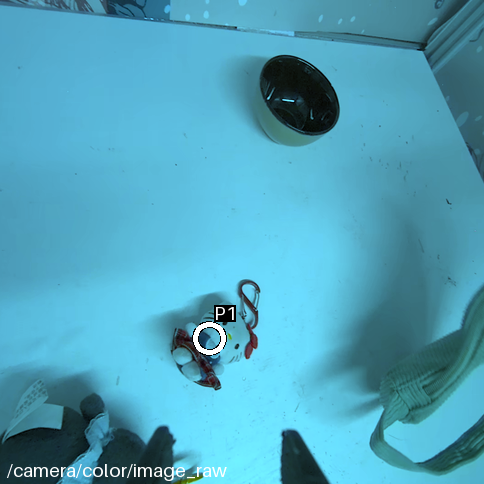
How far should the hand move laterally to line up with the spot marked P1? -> Left: 1.9 cm.
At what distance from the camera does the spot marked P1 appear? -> Approx. 28.7 cm.
